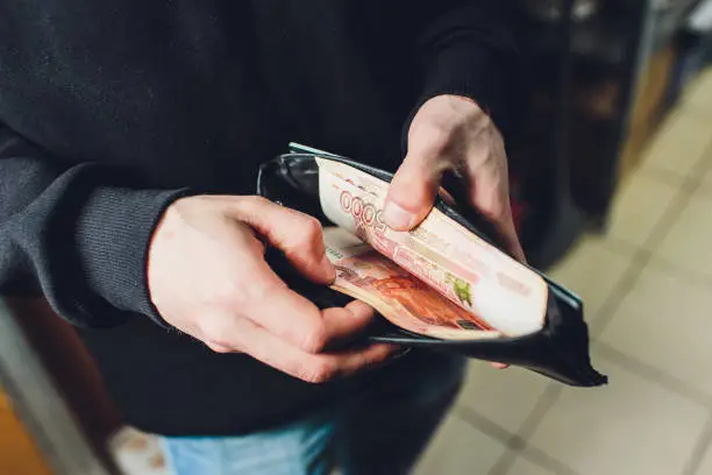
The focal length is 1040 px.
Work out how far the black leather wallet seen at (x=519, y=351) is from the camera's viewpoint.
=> 19.8 inches
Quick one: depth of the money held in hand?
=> 22.0 inches
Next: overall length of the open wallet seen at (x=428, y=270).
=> 8.5 inches
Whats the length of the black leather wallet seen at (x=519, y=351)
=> 8.0 inches
